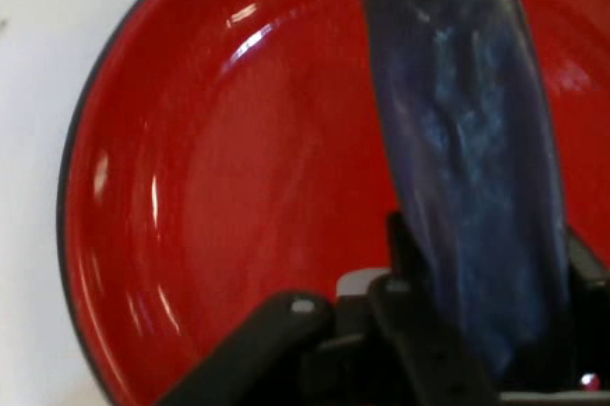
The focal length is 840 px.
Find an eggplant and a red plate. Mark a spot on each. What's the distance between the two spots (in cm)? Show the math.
Eggplant: at (472, 156), depth: about 15.0 cm
Red plate: at (229, 198), depth: about 31.7 cm
Difference across the image: about 6.7 cm
Depth difference = 31.7 - 15.0 = 16.7 cm
Straight-line distance = sqrt(difference across the image^2 + depth difference^2) = sqrt(6.7^2 + 16.7^2) = 18.0 cm
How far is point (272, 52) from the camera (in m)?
0.332
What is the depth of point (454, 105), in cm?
15.0
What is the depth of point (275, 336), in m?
0.126
